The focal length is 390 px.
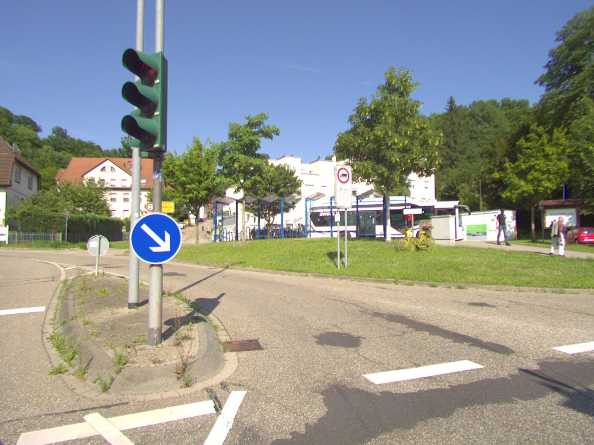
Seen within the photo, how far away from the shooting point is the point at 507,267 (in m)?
13.2

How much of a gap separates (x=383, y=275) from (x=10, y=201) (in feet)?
114

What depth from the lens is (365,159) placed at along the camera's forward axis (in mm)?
20128

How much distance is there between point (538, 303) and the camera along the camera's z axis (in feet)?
29.3

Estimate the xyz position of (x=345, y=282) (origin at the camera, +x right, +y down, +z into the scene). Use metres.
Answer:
(1.55, 1.86, 12.64)

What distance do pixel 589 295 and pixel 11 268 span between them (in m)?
19.4

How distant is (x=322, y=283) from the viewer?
12136mm

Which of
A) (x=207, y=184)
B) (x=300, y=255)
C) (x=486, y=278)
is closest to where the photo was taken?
(x=486, y=278)

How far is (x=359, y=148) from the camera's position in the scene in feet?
61.7

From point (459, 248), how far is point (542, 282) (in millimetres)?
8301

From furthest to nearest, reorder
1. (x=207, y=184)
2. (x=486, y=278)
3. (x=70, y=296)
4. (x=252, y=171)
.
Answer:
(x=207, y=184), (x=252, y=171), (x=486, y=278), (x=70, y=296)

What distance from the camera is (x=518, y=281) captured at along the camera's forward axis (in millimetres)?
11191

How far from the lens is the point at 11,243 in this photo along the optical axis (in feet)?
99.1

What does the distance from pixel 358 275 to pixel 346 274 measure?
45cm

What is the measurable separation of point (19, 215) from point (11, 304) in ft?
91.8

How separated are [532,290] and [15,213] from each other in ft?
117

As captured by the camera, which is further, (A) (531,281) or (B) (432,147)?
(B) (432,147)

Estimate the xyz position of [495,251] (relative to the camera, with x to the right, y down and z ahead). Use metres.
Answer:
(8.85, 1.26, 18.05)

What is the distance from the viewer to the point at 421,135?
742 inches

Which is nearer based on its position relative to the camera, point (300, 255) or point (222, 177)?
point (300, 255)

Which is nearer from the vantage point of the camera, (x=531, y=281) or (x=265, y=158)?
(x=531, y=281)

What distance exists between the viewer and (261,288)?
10.9 meters

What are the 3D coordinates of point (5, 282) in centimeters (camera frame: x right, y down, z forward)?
(-882, 175, 1145)
